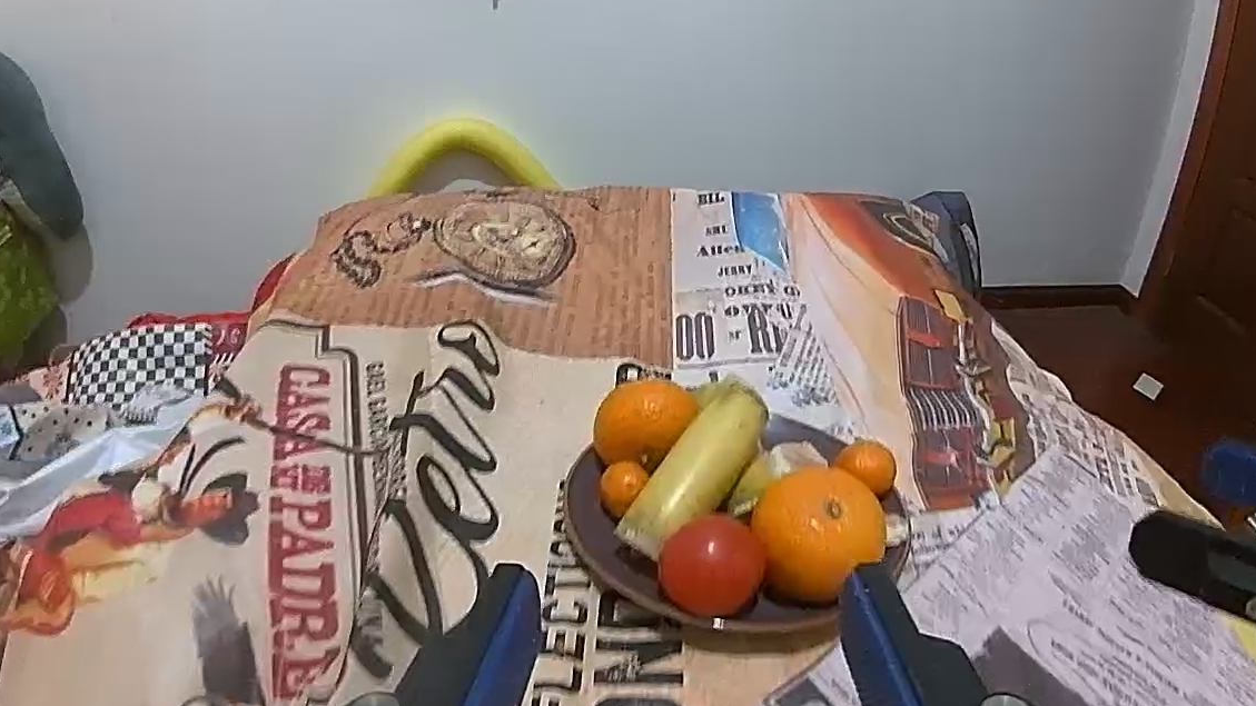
The red tomato at (x=713, y=563) width, in m? Tell me briefly.

Around 0.048m across.

Work out how far the red tomato at (x=713, y=563) is from the camera's viewpoint. Measure in m. Tell me briefly.

0.296m or so.

How far is the dark round plate at (x=626, y=573) located from the red tomato at (x=713, y=563), in m? Answer in a sentence.

They're about 0.055m apart.

